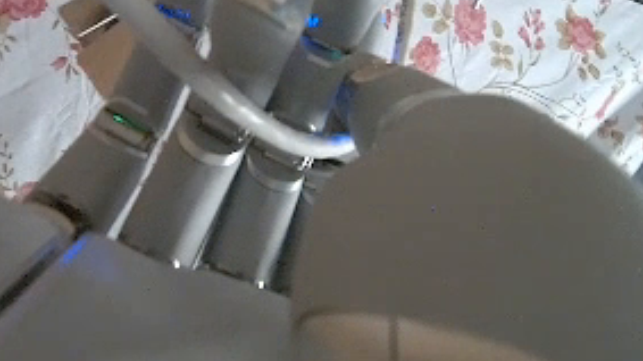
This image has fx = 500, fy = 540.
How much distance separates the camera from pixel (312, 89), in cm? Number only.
11
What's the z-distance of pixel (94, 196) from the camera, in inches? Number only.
4
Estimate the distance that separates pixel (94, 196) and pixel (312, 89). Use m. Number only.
0.05
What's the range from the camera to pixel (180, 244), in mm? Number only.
104
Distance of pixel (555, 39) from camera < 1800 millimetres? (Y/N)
Y
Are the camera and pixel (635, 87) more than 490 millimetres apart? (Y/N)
Y
